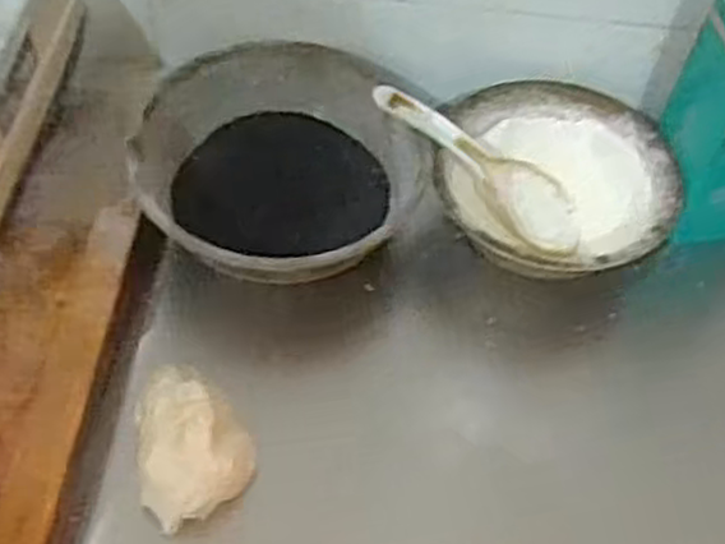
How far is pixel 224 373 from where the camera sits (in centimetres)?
67.6

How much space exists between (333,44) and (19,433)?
366mm

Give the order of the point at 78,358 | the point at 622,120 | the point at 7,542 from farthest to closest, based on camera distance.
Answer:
the point at 622,120 → the point at 78,358 → the point at 7,542

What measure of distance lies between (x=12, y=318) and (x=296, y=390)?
21.8cm

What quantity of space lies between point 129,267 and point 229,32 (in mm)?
204

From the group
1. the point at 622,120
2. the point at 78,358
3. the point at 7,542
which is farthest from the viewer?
the point at 622,120

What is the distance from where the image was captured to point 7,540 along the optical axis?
48.6 cm

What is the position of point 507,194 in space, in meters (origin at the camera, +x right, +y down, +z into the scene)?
(0.100, -0.053, 0.653)

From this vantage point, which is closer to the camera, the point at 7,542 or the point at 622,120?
the point at 7,542

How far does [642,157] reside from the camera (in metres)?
0.650

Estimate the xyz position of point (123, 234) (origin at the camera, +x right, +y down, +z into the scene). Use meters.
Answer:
(-0.161, -0.025, 0.621)

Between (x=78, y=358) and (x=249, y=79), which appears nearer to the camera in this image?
(x=78, y=358)

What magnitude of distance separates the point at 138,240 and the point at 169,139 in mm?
89

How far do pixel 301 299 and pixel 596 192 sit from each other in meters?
0.224

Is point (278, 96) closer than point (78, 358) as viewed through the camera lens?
No

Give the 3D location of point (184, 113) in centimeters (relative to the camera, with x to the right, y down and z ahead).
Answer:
(-12.7, -11.3, 66.4)

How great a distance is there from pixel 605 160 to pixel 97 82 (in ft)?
1.252

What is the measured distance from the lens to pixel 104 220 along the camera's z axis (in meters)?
0.625

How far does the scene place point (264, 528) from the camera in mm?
689

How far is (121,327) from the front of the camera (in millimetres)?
596

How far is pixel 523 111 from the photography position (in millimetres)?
680

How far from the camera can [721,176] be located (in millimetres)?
611

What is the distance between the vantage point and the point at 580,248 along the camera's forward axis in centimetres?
65.5
